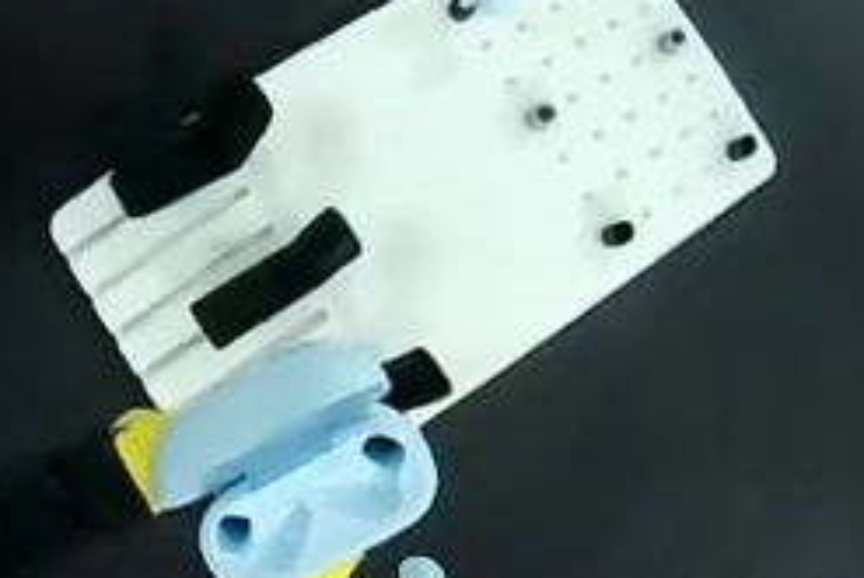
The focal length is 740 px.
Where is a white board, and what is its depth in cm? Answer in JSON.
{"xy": [411, 131], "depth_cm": 29.8}
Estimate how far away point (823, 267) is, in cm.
34.0
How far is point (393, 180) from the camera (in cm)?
29.8
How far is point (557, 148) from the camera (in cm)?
30.9
